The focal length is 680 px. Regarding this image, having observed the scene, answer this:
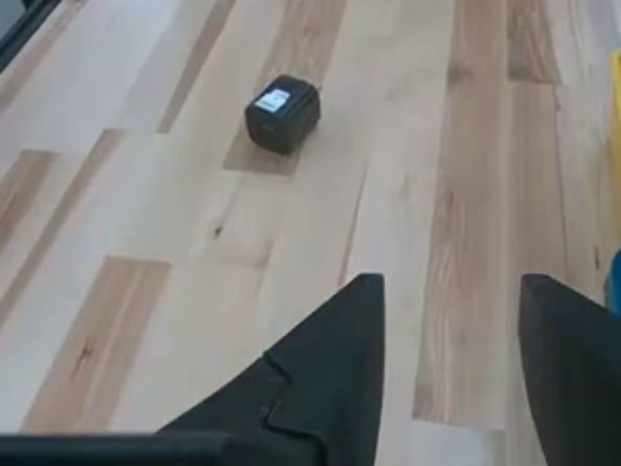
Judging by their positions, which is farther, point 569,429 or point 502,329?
point 502,329

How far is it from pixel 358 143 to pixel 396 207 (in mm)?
61

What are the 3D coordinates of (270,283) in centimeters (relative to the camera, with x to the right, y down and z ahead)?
(-2.0, 2.6, 37.1)

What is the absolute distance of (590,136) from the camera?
428 millimetres

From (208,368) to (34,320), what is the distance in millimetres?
96

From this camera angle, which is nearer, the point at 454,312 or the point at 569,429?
the point at 569,429

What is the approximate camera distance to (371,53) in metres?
0.50

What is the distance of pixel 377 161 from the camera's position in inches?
16.74

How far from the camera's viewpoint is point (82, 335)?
359 mm

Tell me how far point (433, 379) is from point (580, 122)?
0.22 m

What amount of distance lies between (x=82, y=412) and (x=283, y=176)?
0.17 m

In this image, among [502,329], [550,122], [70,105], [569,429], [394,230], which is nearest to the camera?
[569,429]

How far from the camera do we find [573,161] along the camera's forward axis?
0.41 meters

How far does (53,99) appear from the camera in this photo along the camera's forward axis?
482 millimetres

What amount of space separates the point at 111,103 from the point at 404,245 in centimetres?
23.0

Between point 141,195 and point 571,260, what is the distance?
252mm

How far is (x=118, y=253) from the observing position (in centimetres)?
39.1

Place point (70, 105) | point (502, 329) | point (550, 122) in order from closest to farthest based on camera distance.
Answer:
point (502, 329) → point (550, 122) → point (70, 105)

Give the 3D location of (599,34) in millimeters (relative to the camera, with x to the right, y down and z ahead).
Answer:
(224, -154, 499)

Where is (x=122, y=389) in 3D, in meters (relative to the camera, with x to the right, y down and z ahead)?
(-0.087, 0.073, 0.339)

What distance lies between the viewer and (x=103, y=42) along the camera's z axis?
52.2cm

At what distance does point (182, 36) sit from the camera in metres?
0.52

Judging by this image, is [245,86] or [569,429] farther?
[245,86]
